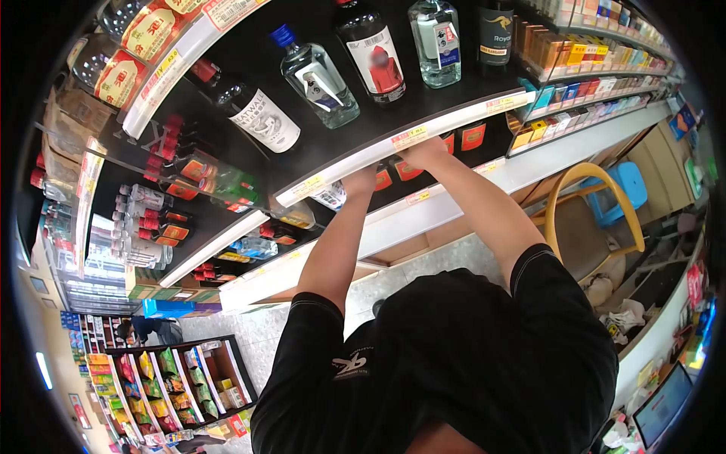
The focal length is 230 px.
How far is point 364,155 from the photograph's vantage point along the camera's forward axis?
1.256 ft

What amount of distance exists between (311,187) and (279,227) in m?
0.313

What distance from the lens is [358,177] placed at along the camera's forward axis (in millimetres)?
470

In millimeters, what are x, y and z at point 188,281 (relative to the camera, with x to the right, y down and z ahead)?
(-679, 163, 651)

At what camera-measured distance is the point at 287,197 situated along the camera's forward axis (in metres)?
0.415

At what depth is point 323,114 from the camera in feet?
1.200

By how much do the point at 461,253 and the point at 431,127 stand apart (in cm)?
110.4

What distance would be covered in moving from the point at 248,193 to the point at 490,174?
2.067 feet

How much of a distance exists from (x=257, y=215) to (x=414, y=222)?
418 mm

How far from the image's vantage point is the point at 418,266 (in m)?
1.393

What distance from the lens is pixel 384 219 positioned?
679 millimetres

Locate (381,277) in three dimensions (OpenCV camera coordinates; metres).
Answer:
(0.061, 0.252, 1.453)

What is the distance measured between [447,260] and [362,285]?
55.9cm

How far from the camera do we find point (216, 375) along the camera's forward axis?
1.447 metres

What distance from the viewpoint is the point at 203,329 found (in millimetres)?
1818

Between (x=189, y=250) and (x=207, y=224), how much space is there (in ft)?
0.295

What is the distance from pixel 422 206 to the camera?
2.145 ft

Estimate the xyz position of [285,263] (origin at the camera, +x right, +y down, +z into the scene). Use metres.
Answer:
(-0.284, 0.086, 0.721)
